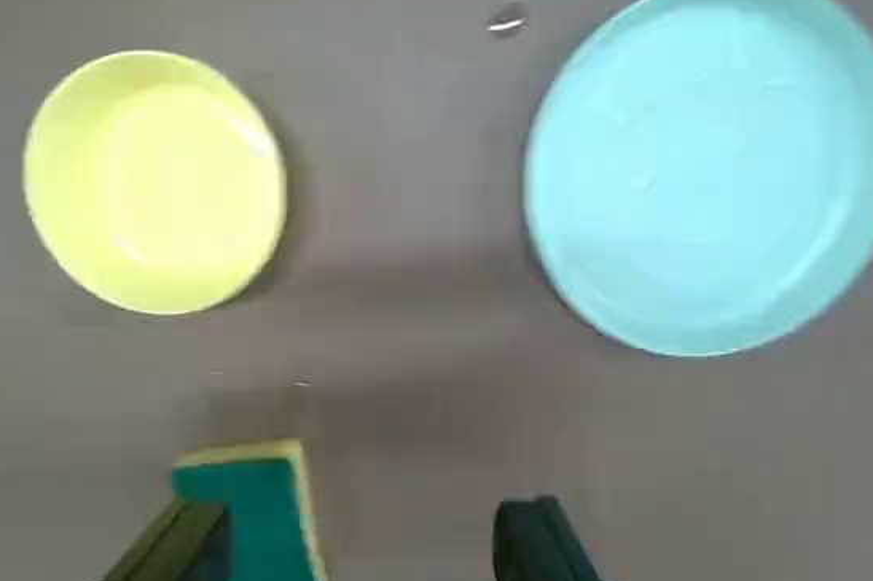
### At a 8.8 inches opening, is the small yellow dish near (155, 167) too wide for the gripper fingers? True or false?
False

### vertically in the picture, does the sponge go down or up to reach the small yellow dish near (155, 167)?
up

